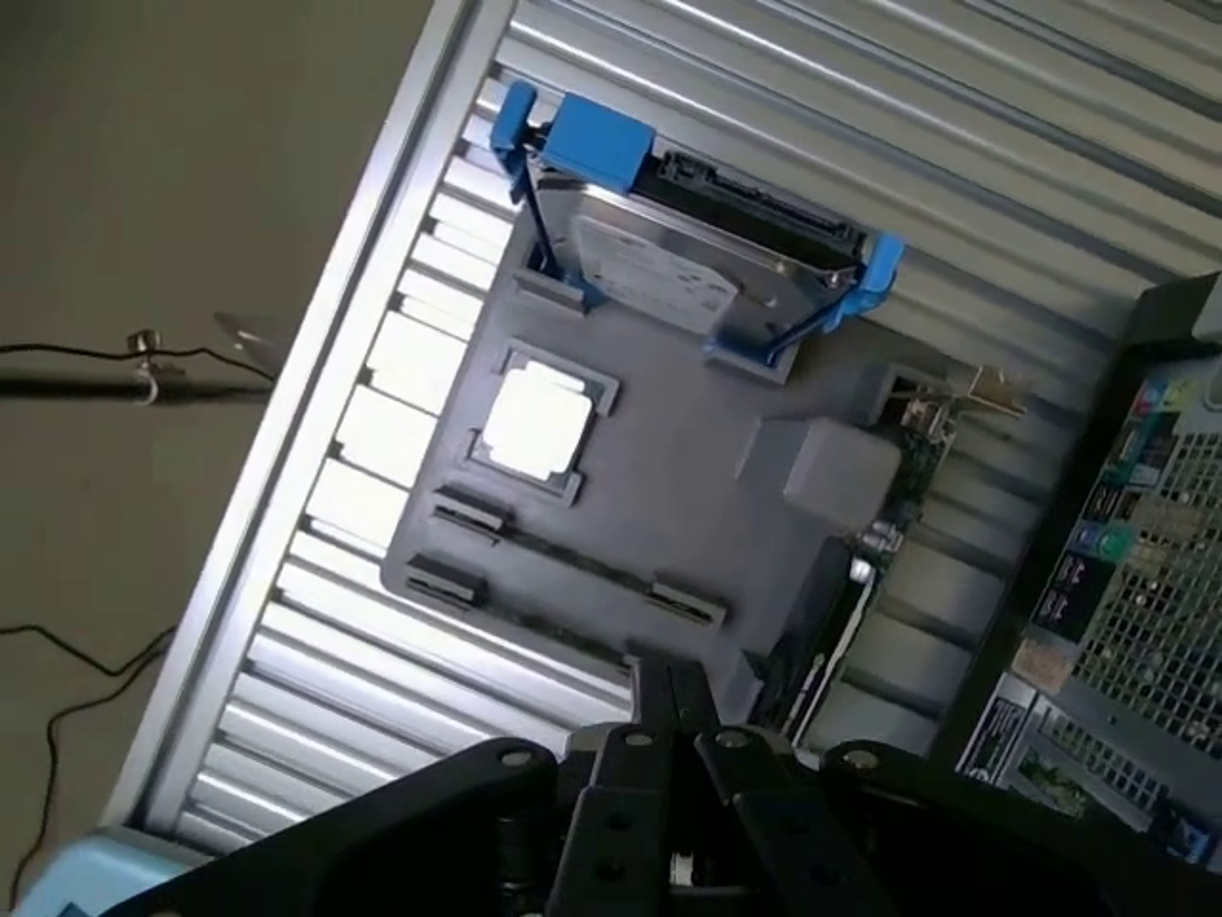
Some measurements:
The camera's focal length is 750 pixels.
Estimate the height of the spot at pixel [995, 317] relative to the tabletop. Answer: about 0 cm
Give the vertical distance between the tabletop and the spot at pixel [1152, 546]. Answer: about 7 cm
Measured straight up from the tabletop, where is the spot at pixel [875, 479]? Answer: about 15 cm
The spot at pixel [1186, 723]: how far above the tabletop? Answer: about 12 cm
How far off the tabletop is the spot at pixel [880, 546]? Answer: about 8 cm
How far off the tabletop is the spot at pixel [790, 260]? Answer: about 16 cm
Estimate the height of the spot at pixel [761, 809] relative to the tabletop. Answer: about 28 cm
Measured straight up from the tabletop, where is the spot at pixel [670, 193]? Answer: about 16 cm
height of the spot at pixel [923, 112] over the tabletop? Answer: about 0 cm
